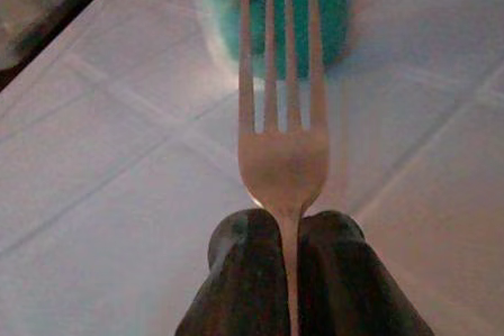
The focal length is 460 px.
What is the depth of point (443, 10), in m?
0.27
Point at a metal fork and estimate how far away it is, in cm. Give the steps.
Pixel: (281, 165)
Endpoints: (246, 187), (321, 187)
Span in the image = 321 - 246 = 75 px
Physical span ~ 1.8 cm
Distance from the camera = focal length * physical span / span in the image = 460 * 1.8 / 75 = 11.0 cm
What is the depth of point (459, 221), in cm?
14.5
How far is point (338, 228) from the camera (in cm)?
8.5
